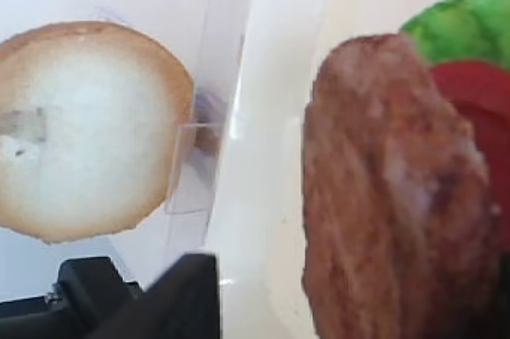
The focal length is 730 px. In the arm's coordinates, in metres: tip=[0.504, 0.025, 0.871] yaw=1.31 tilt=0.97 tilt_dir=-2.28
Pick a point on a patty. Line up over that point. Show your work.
Patty: pixel (395, 265)
Where the gripper would land: (365, 298)
Error right in the picture: about 0.011 m
Error up in the picture: about 0.008 m
Picture right, in the arm's axes = (cos(yaw), sin(yaw)) = (cos(1.31), sin(1.31)) = (0.258, 0.966)
Picture up, in the arm's axes = (-sin(yaw), cos(yaw)) = (-0.966, 0.258)
Move = error right * picture right + error up * picture up = 0.011 * (0.258, 0.966) + 0.008 * (-0.966, 0.258) = (-0.005, 0.013) m
Target = tip + move = (0.504, 0.025) + (-0.005, 0.013) = (0.499, 0.038) m
Distance to move = sqrt((-0.005)^2 + 0.013^2) = 0.014 m
Lined up already (within 0.02 m)? 0.014 < 0.02, so yes
